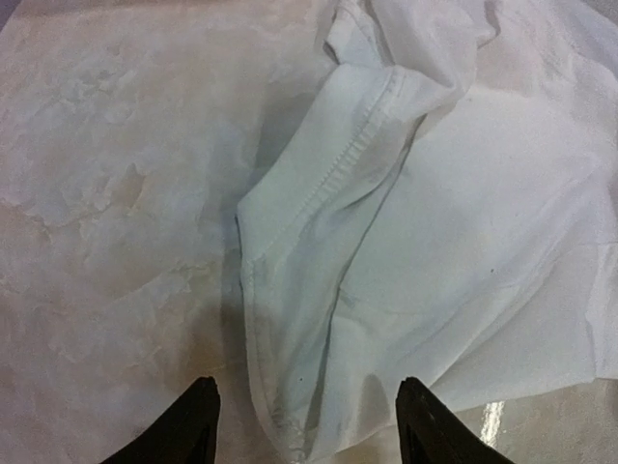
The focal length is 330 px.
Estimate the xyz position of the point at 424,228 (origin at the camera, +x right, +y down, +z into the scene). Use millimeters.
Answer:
(52, 1, 140)

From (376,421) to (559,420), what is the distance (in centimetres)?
12.0

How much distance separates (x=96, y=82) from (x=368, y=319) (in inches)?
7.28

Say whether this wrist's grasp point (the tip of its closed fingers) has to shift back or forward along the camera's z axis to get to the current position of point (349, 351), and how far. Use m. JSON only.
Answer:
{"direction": "forward", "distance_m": 0.032}

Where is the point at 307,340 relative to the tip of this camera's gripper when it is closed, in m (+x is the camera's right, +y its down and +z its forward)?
(0.000, -0.007, 0.035)

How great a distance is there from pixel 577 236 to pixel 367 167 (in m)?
0.134

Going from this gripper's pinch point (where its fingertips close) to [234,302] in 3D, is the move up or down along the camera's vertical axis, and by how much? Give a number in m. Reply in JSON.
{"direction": "up", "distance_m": 0.022}

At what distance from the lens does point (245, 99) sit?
0.484 feet

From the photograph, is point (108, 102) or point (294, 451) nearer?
point (294, 451)

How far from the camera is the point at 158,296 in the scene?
12.7 cm

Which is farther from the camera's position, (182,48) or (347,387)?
(182,48)

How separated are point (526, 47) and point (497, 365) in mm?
203

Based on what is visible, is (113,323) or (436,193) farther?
(436,193)

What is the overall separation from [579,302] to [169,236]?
215mm

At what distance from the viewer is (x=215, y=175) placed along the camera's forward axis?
0.456 ft

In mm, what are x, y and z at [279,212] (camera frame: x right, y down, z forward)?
(-11, -6, 131)

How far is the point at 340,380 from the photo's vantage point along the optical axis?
122 mm

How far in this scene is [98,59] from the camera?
0.484 ft

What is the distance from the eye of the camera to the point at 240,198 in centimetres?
13.8

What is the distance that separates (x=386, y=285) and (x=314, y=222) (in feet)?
0.131

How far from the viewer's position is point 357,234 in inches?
5.35

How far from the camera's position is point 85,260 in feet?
0.416

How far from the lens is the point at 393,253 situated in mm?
136

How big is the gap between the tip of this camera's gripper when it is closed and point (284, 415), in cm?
3.9

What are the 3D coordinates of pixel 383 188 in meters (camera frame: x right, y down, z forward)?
(0.034, -0.017, 0.141)
